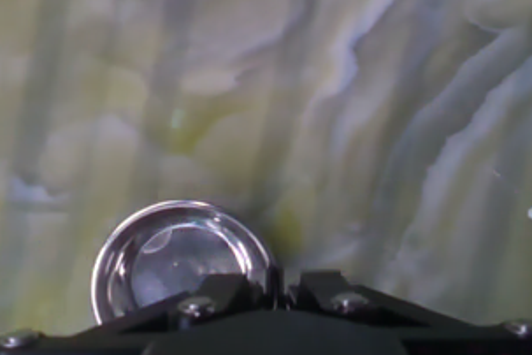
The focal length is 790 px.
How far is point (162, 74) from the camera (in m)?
0.26
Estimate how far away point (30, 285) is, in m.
0.27
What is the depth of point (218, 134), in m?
0.27
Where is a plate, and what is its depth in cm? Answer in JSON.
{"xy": [167, 257], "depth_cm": 26.3}
